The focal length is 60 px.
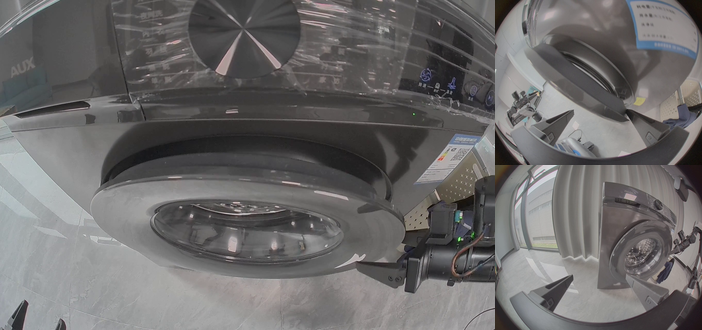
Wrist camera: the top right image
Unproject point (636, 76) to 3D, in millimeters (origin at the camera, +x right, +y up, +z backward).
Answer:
(46, 8, -62)

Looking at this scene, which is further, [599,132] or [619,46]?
[599,132]

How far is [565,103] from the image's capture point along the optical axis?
0.923 metres

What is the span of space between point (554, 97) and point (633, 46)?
1.725 meters

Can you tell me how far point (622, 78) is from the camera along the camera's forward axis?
0.079 m

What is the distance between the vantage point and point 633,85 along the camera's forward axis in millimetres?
77

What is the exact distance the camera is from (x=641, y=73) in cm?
5.5

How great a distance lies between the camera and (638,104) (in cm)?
12.7

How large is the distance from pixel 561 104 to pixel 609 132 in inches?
39.18

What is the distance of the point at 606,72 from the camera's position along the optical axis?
8.8cm

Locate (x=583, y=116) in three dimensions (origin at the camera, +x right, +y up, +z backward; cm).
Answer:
(-19.0, -44.1, -63.5)

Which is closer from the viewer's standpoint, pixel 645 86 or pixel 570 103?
pixel 645 86

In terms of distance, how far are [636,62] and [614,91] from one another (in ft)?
0.310

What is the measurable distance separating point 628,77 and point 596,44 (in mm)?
56

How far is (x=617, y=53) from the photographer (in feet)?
0.166

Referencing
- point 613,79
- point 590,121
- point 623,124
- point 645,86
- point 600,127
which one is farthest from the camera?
point 590,121

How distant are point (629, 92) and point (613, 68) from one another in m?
0.064

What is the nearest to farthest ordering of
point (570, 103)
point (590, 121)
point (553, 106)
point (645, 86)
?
1. point (645, 86)
2. point (590, 121)
3. point (570, 103)
4. point (553, 106)

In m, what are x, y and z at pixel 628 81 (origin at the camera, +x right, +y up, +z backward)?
(0.045, 0.001, -0.078)

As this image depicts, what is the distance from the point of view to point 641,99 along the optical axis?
0.099 meters

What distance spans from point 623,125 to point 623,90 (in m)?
0.531

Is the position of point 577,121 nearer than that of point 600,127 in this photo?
No

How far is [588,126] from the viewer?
21.11 inches
